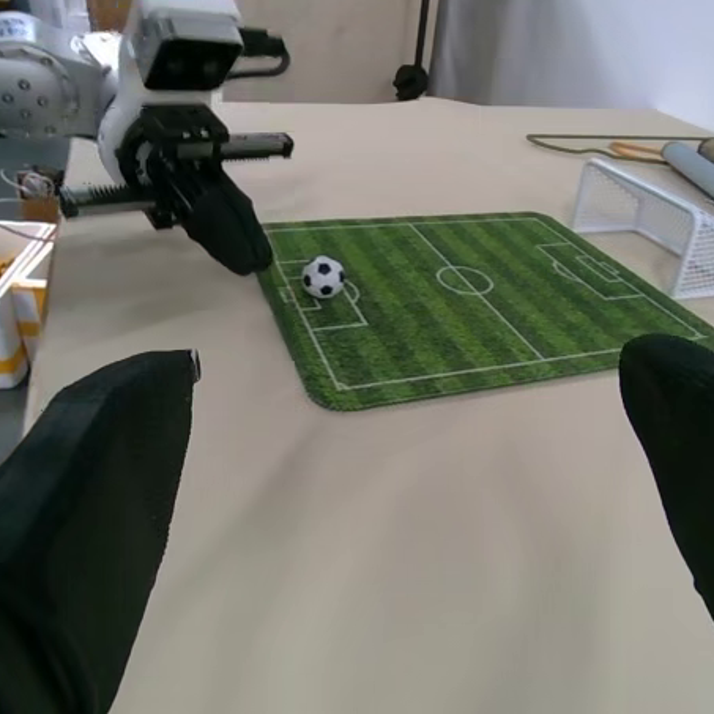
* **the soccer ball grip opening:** 2 cm
